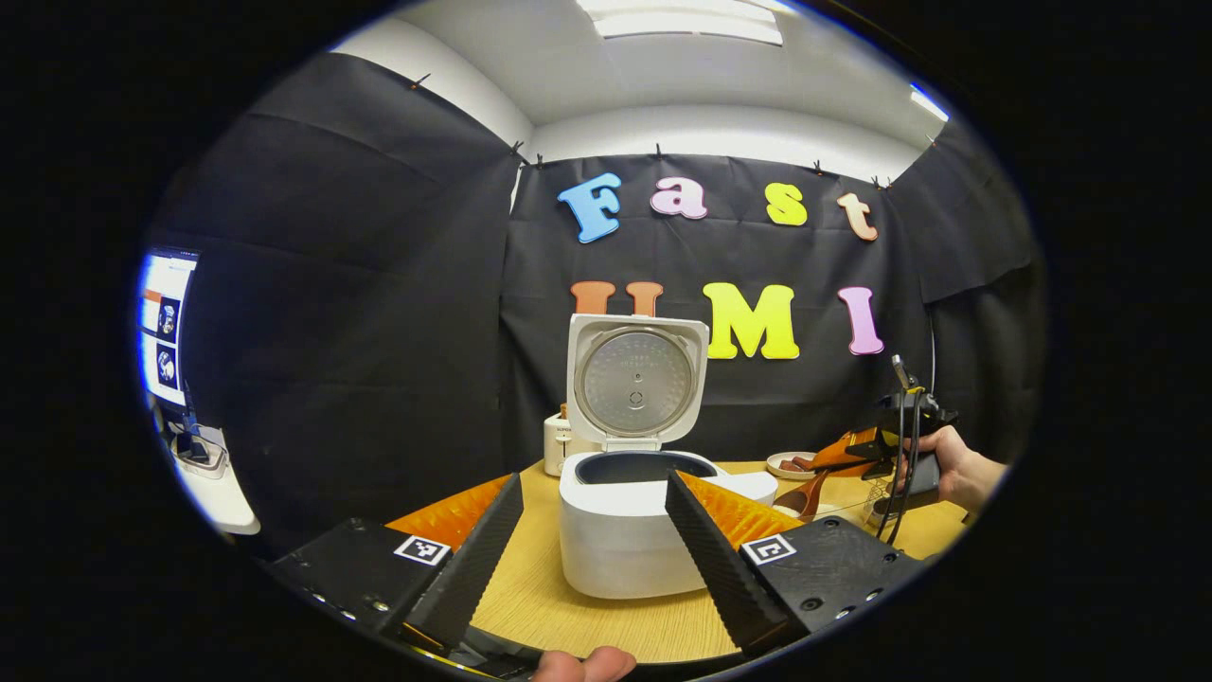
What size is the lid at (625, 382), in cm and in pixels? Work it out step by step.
Real size ~ 22.6 cm
Edge pixels: (567, 380), (703, 386)
Size in pixels = sqrt((703 - 567)**2 + (386 - 380)**2) = 136 px
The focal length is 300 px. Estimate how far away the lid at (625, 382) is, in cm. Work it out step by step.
Depth = focal length * real size / size in pixels = 300 * 22.6 / 136 = 49.9 cm
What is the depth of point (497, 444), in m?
0.97
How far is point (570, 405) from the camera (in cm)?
47.6
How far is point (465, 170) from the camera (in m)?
0.80
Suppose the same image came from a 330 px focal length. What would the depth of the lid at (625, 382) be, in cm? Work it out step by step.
Depth = focal length * real size / size in pixels = 330 * 22.6 / 136 = 54.8 cm
